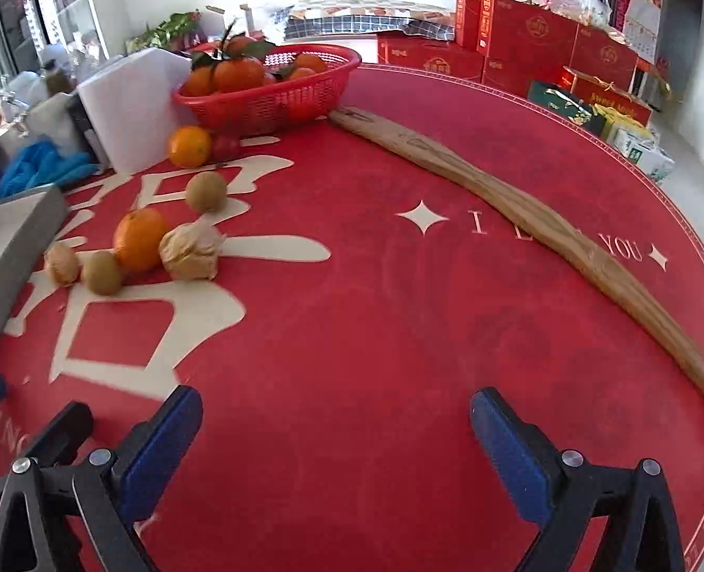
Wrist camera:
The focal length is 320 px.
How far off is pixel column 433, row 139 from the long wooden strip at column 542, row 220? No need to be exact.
109 millimeters
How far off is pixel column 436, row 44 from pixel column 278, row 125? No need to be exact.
1258 millimeters
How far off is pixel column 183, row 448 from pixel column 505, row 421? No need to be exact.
102 millimeters
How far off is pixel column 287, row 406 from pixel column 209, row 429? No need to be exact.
33 millimeters
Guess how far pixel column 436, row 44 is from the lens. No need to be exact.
1033 millimeters
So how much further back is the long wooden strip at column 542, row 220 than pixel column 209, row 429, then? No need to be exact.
53 millimeters
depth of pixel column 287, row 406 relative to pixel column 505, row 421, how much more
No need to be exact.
30 millimeters
